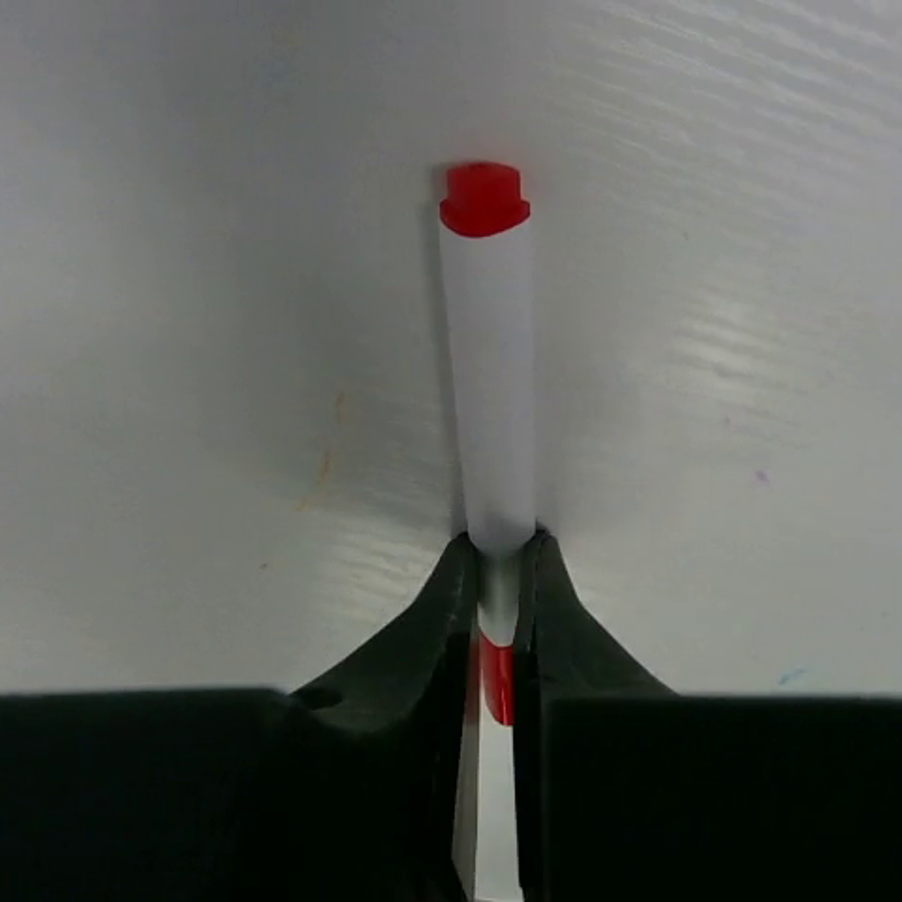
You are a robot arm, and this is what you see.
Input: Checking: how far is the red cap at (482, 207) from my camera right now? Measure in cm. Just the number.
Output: 10.0
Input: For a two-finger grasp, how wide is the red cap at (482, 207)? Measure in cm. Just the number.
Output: 1.1
